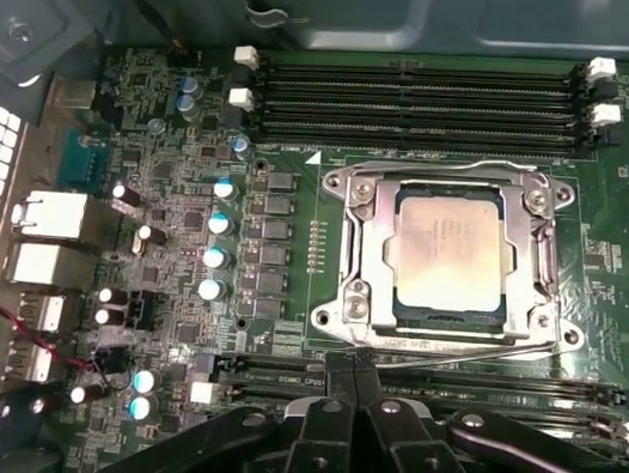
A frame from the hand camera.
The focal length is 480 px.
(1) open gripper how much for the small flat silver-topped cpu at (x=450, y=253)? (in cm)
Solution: The estimated width of the small flat silver-topped cpu at (x=450, y=253) is 4.2 cm.
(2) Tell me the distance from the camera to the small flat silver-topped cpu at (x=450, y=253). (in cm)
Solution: In camera coordinates, the small flat silver-topped cpu at (x=450, y=253) has a depth of 18.1 cm.
